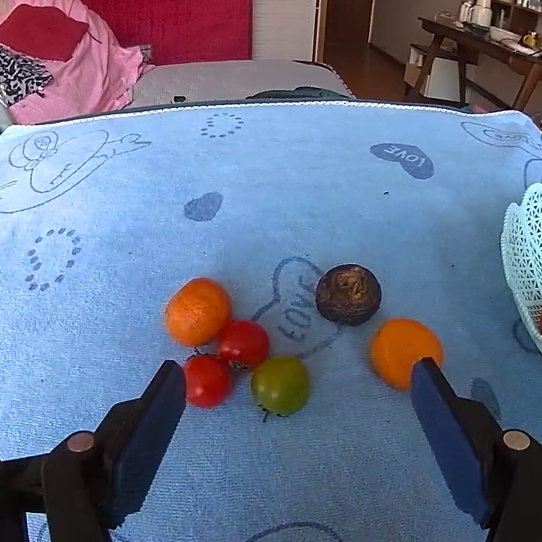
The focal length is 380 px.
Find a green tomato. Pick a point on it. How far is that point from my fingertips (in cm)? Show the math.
Where the fingertips would meet: at (298, 364), depth ≈ 13.1 cm
Green tomato: at (279, 382), depth ≈ 17.7 cm
Forward = object depth - fingertip depth = 17.7 - 13.1 = 4.6 cm
Right of the fingertips ≈ -0.9 cm
Down from the fingertips ≈ 2.2 cm
Total distance = sqrt(forward^2 + right^2 + down^2) = sqrt(4.6^2 + (-0.9)^2 + 2.2^2) = 5.2 cm
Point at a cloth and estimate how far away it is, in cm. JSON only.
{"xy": [314, 533], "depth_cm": 14.4}
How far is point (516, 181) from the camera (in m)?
0.359
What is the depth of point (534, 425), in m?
0.182
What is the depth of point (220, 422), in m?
0.181
